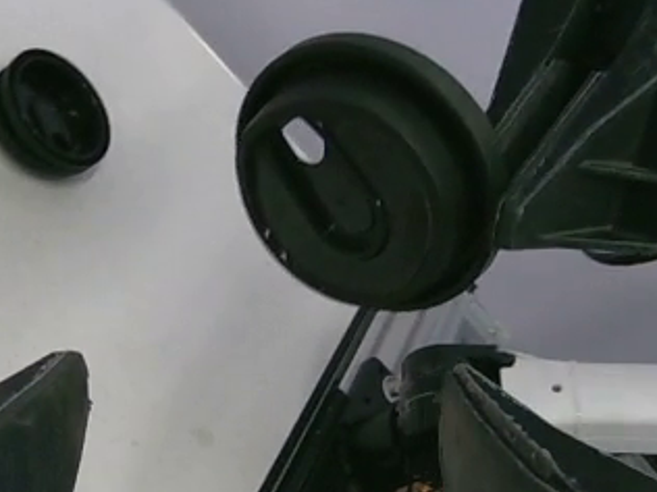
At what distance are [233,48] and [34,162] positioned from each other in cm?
33.6

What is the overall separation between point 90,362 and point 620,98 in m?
0.394

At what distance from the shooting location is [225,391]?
0.597 meters

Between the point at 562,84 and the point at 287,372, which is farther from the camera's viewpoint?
the point at 287,372

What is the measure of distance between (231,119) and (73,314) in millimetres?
282

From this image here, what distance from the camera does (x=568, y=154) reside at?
0.781 ft

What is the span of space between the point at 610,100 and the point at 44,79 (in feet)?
1.474

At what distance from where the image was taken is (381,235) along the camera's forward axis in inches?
9.48

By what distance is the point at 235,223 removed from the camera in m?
0.693

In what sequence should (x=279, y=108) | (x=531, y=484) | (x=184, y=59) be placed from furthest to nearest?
1. (x=184, y=59)
2. (x=279, y=108)
3. (x=531, y=484)

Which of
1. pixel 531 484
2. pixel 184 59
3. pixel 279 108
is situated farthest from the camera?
pixel 184 59

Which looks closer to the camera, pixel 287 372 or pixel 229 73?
pixel 287 372

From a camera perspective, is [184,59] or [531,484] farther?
[184,59]

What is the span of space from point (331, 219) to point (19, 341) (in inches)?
12.72

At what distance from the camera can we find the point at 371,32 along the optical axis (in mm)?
787

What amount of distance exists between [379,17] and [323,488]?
1.424ft

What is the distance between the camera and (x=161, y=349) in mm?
575

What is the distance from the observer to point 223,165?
2.355ft

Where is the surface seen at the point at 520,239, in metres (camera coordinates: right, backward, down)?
(0.054, -0.234, -0.002)

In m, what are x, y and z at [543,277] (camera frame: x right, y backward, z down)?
(0.225, -0.873, 0.033)

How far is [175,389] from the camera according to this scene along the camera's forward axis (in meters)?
0.568

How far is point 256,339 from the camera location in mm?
644

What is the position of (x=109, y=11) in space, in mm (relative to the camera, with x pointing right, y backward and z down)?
(-192, -712, -204)
